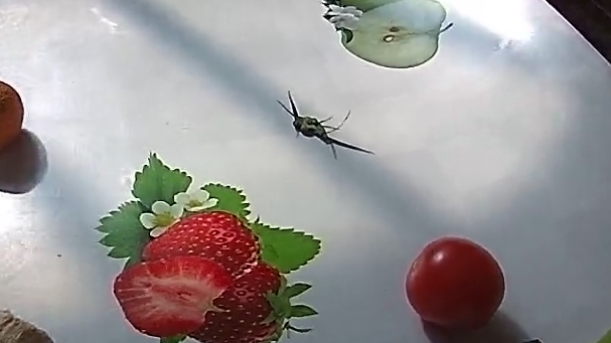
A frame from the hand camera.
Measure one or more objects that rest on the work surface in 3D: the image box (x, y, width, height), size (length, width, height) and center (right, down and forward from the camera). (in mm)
1. red tomato: [406, 237, 99, 92], [29, 24, 26], [49, 41, 197] mm

